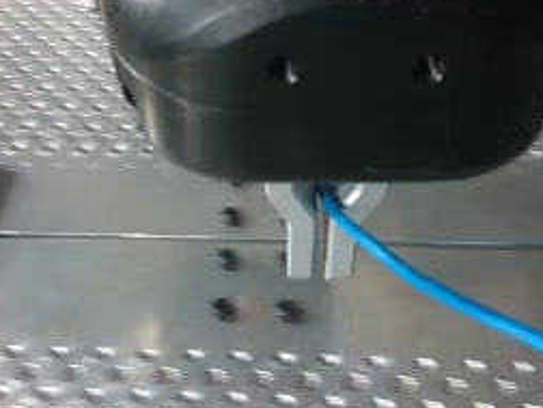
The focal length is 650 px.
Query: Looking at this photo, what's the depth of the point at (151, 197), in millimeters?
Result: 357 millimeters
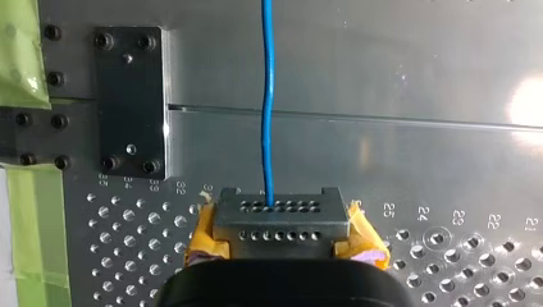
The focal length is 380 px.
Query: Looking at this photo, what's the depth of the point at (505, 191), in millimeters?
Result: 224 millimeters
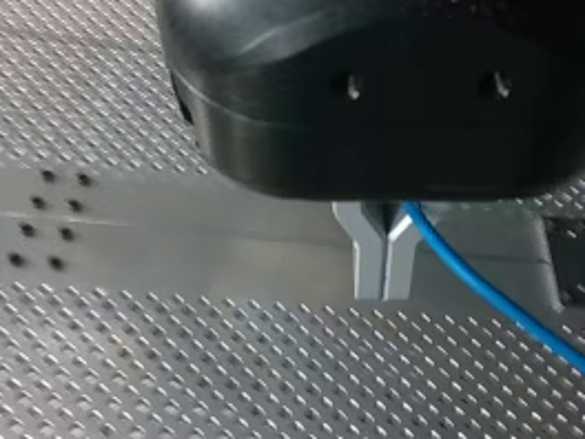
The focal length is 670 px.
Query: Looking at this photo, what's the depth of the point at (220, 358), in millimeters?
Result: 506 millimeters
